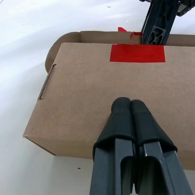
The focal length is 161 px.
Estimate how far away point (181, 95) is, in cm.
10.6
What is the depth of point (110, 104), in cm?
10.5
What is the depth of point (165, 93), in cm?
10.8
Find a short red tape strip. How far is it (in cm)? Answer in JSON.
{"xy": [137, 53], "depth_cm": 13.0}
